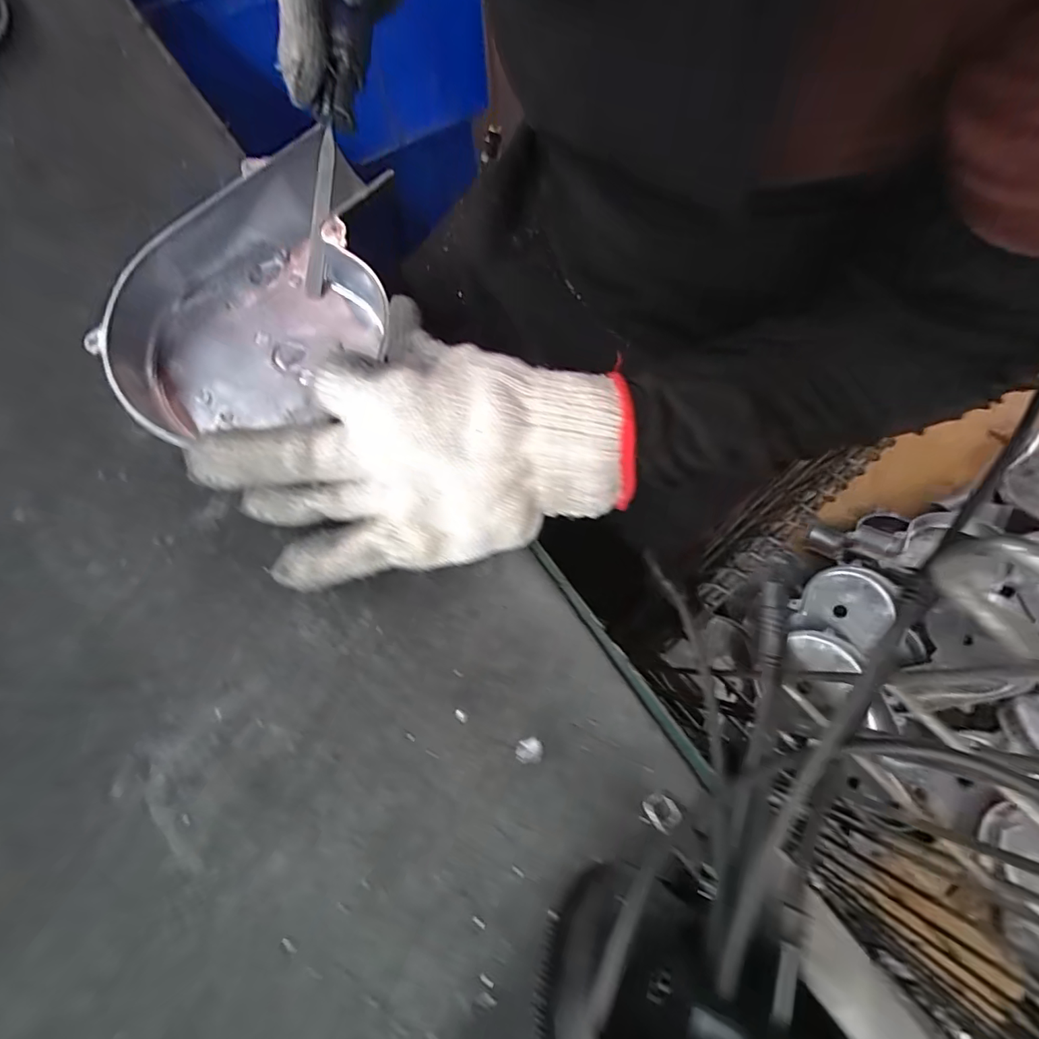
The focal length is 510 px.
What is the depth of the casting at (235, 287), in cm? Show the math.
Edge pixels: (108, 385), (345, 229)
Actual span ≈ 15.8 cm
Span in pixels = √((345 − 108)² + (385 − 229)²) = 284 px
Distance = focal length × actual span / span in pixels = 510 × 15.8 / 284 = 28.4 cm
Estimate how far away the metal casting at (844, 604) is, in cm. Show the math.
Edge pixels: (804, 586), (893, 622)
Actual span ≈ 14.1 cm
Span in pixels = √((893 − 804)² + (622 − 586)²) = 96 px
Distance = focal length × actual span / span in pixels = 510 × 14.1 / 96 = 74.9 cm
